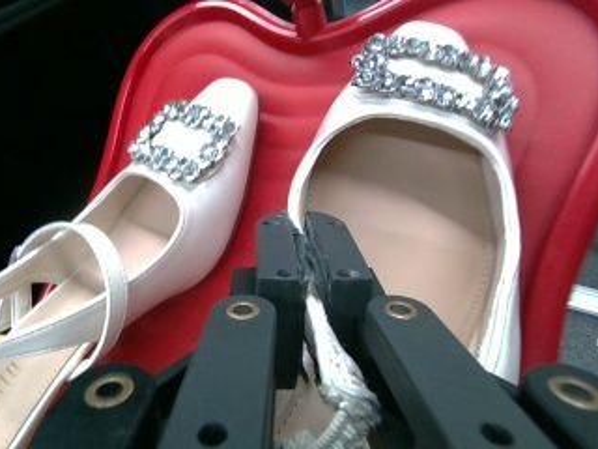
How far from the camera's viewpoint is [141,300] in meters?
0.178

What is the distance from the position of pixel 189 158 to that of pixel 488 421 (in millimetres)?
165

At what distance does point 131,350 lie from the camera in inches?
8.83

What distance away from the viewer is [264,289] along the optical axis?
0.081 m

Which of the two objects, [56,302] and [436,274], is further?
[56,302]

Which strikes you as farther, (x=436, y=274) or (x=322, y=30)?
(x=322, y=30)

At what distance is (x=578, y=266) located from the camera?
0.152m

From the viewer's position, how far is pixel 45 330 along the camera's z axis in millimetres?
154

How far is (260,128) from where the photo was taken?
226 millimetres

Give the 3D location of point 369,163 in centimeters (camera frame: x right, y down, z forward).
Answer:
(3.0, -2.6, 17.8)

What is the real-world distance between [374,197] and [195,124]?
3.66 inches

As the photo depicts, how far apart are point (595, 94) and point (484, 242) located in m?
0.070

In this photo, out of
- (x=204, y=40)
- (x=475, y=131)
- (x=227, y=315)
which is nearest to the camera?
(x=227, y=315)

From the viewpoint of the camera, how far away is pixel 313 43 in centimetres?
22.0

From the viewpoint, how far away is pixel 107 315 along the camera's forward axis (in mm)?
159

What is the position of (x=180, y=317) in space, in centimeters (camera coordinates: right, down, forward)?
(-6.6, 5.1, 21.9)
